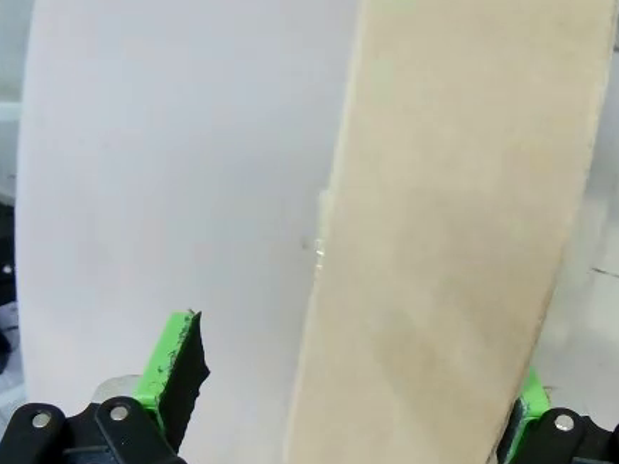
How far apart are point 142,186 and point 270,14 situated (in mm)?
161

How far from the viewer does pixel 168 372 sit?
0.12 meters

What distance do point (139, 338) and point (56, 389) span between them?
0.543 feet

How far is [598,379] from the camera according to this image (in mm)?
275

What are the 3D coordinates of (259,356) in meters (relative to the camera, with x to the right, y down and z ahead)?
(-0.037, 0.092, 0.369)

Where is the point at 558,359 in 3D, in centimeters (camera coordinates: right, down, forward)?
(15.4, 8.0, 28.6)

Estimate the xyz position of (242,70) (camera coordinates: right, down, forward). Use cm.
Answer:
(-4.5, -10.6, 32.3)

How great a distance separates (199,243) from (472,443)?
10.73 inches

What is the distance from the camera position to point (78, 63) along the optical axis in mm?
377

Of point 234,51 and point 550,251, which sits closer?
point 550,251

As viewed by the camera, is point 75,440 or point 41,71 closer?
point 75,440

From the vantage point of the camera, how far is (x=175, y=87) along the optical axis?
0.35 m

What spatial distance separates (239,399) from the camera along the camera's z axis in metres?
0.39

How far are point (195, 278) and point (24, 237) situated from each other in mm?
208

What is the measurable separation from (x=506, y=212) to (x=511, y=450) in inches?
2.33

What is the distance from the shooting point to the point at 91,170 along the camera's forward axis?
1.292ft

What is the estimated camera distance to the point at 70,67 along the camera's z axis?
38.2 centimetres

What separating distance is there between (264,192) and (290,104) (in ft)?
0.20

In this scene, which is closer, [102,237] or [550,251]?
[550,251]

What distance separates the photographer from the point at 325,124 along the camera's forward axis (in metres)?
0.31

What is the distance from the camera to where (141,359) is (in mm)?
417

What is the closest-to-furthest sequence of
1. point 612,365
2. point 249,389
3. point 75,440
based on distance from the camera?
point 75,440 → point 612,365 → point 249,389

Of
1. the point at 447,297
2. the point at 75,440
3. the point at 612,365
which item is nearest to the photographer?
the point at 75,440
